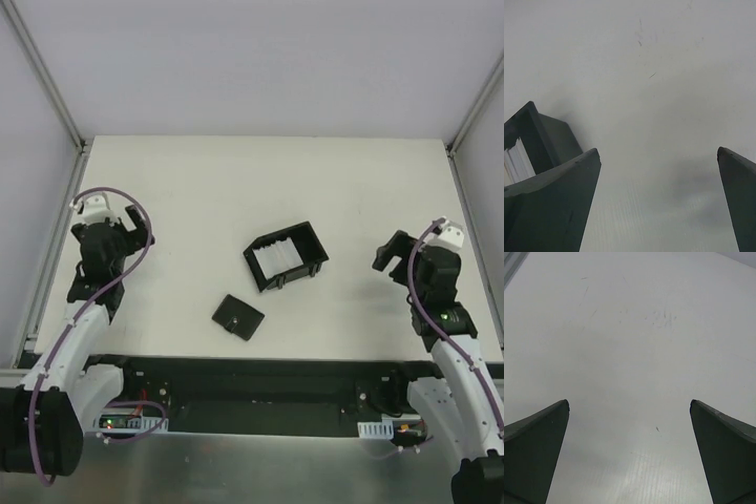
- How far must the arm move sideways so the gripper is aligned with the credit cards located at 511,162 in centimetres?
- Estimate: 21.7 centimeters left.
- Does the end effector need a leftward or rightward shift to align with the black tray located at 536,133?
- Confirmed: left.
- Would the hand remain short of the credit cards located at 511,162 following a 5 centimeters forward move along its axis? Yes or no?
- yes
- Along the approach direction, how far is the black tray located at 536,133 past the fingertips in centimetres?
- Close to 9.0 centimeters.
